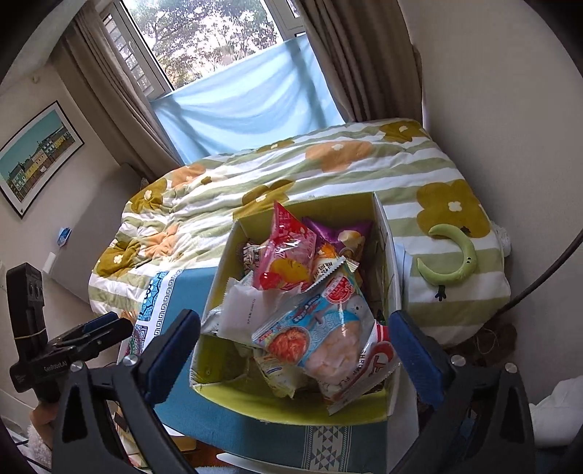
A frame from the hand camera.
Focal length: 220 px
Q1. For the log: distance between the spot at (227, 260) and the box at (291, 412)? Measure in centimeters. No need to be exact.
A1. Roughly 24 cm.

Q2. How far back is the spot at (257, 96) relative to the spot at (227, 260), as seen by the camera? Measure in centimeters. No need to be exact.
A2. Roughly 91 cm.

Q3. What's the range from the camera to the box at (291, 412)? Measure in centimeters. No need to be exact.
A3. Roughly 19 cm.

Q4. The spot at (300, 142) — depth? Measure in centimeters. No need to be exact.
A4. Roughly 112 cm.

Q5. Estimate the camera's range to the spot at (310, 427). Measure in centimeters. No need to be exact.
A5. Roughly 24 cm.

Q6. What's the length of the vector from the spot at (448, 240) to the spot at (257, 96)? Measure in centimeters. No need to be exact.
A6. Roughly 141 cm.

Q7. Depth to the spot at (214, 242), please. Measure in centimeters. No need to be exact.
A7. Roughly 89 cm.

